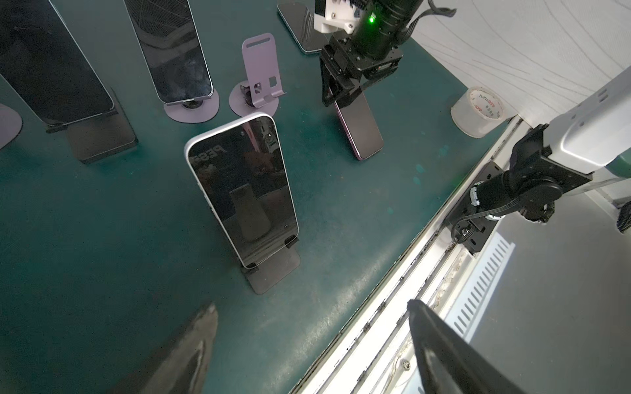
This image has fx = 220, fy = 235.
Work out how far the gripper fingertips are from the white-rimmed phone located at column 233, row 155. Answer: 4.9 inches
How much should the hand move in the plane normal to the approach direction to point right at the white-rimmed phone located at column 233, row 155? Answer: left by 2.3 inches, up by 1.3 inches
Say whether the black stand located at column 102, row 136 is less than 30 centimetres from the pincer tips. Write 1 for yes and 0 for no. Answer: 0
